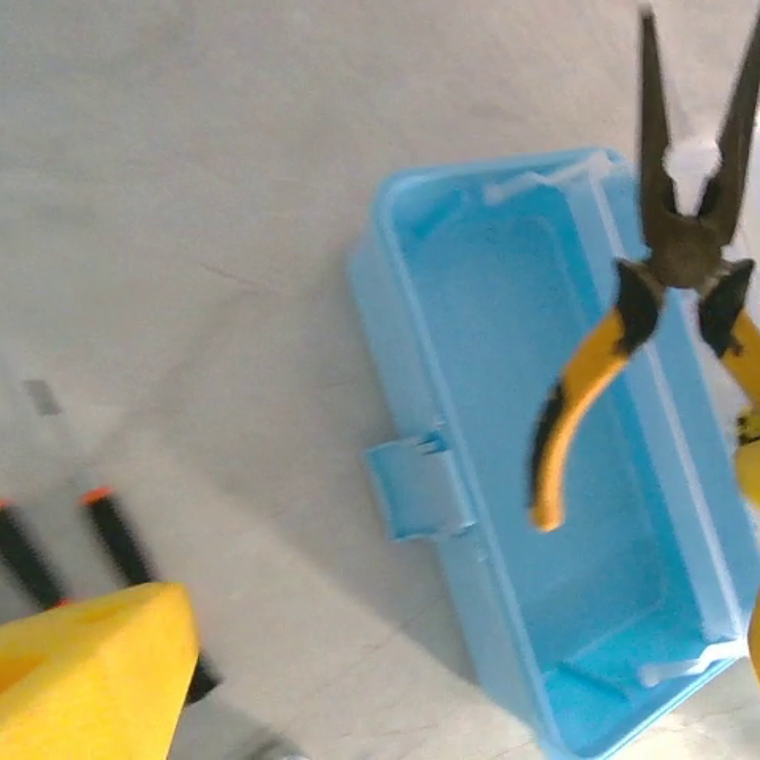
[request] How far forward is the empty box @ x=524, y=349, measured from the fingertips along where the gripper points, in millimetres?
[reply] Roughly 264 millimetres
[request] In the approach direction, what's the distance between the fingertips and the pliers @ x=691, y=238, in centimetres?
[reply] Roughly 9.5 centimetres
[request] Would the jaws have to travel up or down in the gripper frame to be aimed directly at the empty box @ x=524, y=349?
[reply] Down
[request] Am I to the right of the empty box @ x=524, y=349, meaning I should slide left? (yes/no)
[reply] No
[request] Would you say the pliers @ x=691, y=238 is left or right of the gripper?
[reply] Right
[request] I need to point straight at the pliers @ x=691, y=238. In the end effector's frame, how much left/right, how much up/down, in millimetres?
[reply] Right 58 millimetres / up 35 millimetres
